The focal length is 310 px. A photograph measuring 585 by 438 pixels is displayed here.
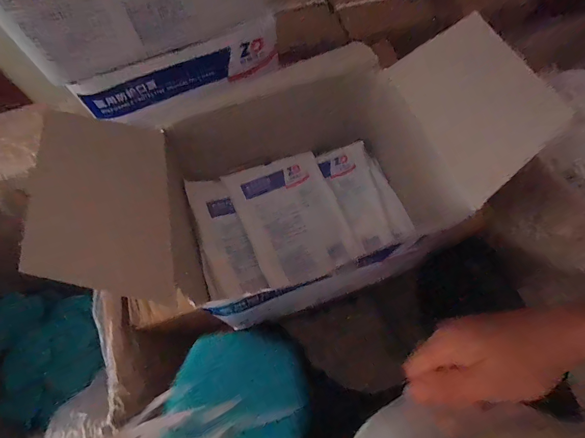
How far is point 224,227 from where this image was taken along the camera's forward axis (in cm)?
38.8

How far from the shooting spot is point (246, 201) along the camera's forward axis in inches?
16.05

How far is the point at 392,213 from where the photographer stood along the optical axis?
0.422 meters

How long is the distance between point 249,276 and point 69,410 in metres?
0.271

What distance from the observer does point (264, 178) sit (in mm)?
424

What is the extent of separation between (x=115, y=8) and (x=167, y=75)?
0.286ft

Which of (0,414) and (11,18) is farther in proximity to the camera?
(0,414)

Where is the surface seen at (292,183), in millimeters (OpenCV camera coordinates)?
(0, -49, 427)

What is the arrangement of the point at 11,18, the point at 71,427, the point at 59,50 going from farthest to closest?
the point at 71,427 > the point at 59,50 > the point at 11,18

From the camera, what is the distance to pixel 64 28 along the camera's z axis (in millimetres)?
308

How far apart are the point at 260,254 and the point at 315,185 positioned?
0.407ft

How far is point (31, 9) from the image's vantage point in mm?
284

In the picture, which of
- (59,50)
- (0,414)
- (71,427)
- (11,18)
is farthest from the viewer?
(0,414)

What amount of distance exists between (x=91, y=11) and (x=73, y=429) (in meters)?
0.451

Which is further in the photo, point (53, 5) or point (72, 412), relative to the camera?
point (72, 412)

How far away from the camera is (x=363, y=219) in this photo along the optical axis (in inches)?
16.62

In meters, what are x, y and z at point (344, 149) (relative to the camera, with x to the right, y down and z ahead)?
(0.075, -0.099, 0.448)

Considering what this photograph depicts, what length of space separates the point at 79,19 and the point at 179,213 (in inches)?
8.42

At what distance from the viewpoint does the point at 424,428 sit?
0.284 metres

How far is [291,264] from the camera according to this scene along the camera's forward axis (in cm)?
38.9

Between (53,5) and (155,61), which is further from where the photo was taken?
(155,61)

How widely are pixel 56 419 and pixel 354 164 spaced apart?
49.1 cm

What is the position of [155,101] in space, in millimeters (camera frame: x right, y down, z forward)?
(-178, -154, 408)
